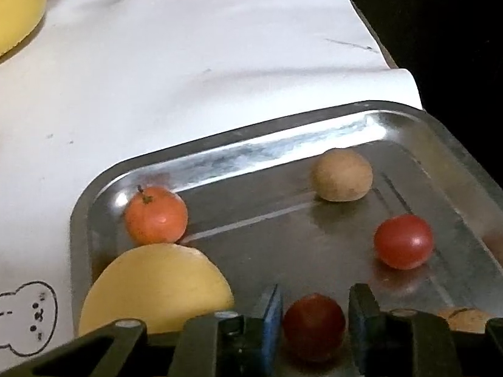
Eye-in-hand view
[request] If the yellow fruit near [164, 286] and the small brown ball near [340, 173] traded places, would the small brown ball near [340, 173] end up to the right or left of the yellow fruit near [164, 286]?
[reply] left
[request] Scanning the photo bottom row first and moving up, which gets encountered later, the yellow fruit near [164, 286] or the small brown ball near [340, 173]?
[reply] the small brown ball
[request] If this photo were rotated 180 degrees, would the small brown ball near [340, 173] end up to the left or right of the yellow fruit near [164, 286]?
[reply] left
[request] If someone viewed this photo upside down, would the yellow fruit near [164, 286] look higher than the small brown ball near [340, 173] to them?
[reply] yes
